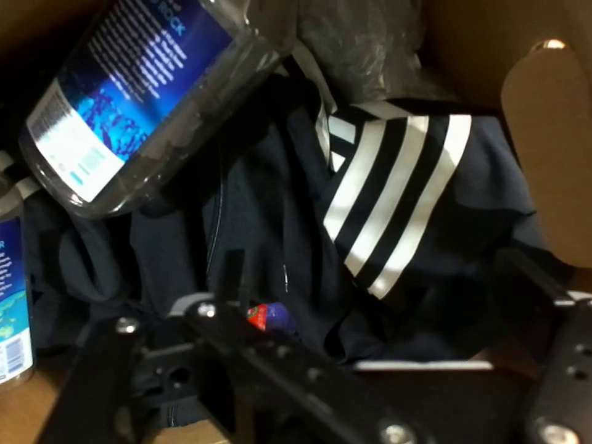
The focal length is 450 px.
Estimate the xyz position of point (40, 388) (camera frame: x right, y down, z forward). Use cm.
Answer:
(-20.7, 13.5, 36.3)

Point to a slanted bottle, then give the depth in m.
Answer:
(131,105), 0.185 m

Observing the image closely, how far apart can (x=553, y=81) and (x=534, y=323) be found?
0.099 m

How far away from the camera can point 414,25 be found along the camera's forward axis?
26.3 centimetres

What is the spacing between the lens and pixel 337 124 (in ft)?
0.869

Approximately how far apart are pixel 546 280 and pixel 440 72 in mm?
183

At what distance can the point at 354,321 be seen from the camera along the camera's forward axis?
29.4cm

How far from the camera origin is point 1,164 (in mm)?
251

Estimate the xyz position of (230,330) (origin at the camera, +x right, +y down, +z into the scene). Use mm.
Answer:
(-15, 26, 106)

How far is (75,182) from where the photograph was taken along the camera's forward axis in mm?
205

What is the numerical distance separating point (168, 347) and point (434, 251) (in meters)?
0.156

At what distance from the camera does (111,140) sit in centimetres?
19.3

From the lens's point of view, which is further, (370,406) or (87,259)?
(87,259)

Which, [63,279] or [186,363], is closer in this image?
[186,363]

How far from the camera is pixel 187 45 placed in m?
0.171

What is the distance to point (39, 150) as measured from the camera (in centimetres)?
20.6

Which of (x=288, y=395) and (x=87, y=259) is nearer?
(x=288, y=395)

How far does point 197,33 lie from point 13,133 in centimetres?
14.2
